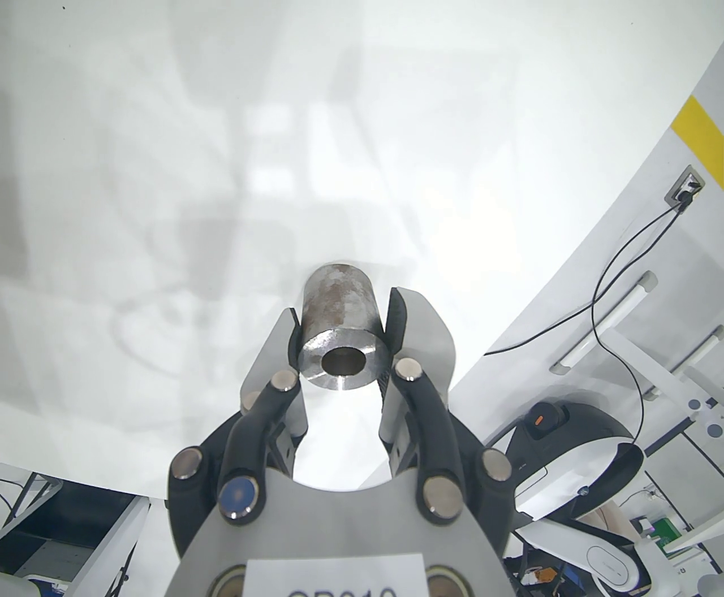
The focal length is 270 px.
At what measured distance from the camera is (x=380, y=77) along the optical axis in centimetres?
10.6

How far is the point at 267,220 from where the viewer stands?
0.131m

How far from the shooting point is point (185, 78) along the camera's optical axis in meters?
0.099

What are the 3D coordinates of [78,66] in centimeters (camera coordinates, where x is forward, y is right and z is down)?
(9.2, -10.8, -8.6)

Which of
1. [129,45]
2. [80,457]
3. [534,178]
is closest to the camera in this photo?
[129,45]

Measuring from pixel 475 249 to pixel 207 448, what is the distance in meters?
0.144

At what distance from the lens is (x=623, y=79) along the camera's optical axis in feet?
0.365

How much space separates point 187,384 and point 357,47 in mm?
211

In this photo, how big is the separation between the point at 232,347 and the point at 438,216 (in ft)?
0.467

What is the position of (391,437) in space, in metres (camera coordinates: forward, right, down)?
(0.089, 0.011, 0.048)

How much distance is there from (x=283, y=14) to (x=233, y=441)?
5.50 inches

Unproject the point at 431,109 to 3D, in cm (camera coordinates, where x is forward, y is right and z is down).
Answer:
(11.3, 3.1, -7.6)

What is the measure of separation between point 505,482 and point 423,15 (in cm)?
15.3

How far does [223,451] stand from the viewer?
2.86 inches

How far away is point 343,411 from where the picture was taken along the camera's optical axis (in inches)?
8.02

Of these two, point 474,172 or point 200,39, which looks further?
point 474,172

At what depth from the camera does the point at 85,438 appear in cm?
20.4

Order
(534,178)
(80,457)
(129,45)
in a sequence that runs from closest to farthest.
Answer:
1. (129,45)
2. (534,178)
3. (80,457)

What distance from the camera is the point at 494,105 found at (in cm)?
11.4

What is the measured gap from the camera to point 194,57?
9.6cm

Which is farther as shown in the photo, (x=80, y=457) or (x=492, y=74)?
(x=80, y=457)

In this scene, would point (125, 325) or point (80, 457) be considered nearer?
point (125, 325)

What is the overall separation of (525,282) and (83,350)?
0.898ft
